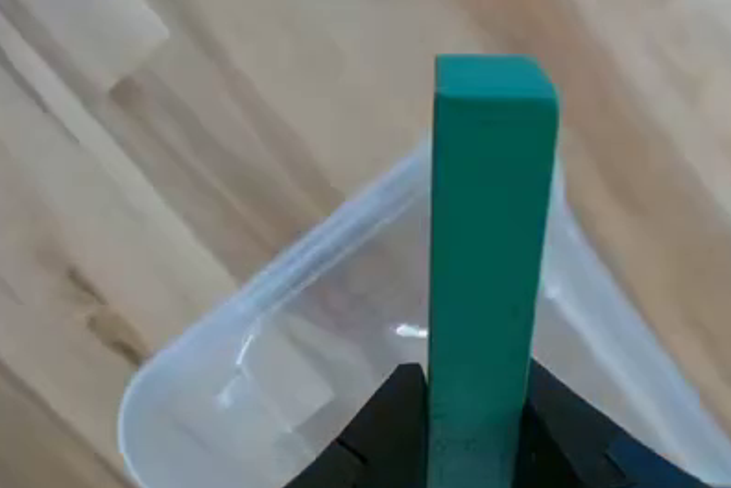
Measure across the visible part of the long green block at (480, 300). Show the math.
Real span ≈ 1.4 cm
Opposite edges: (430, 299), (535, 303)
Apparent span = √((535 − 430)² + (303 − 299)²) = 105 px
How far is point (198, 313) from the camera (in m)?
0.245
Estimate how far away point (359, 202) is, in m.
0.233
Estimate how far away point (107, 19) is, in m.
0.225
